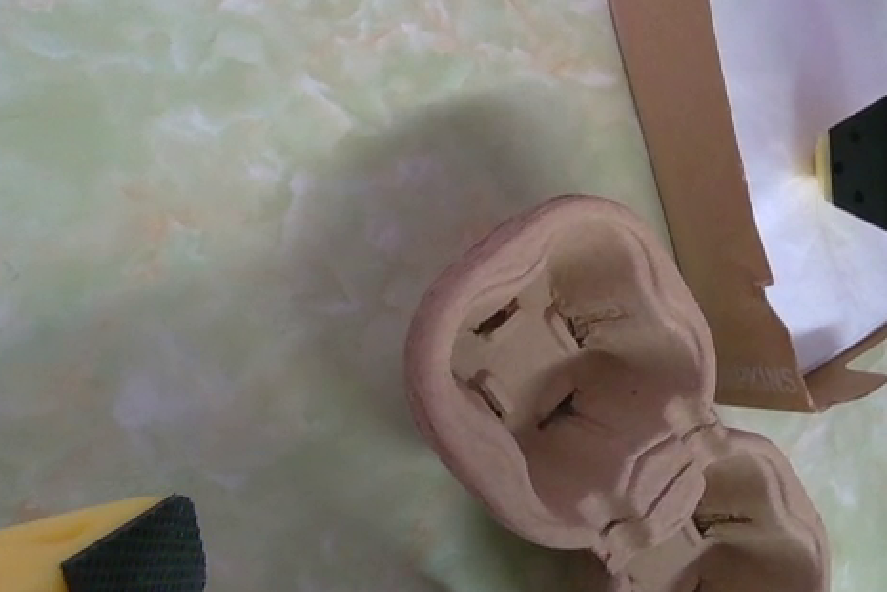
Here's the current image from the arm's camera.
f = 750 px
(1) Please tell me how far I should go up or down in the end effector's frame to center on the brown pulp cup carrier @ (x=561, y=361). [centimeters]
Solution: 10.8 centimeters down
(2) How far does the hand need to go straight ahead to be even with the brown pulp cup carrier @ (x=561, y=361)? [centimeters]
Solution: 16.9 centimeters
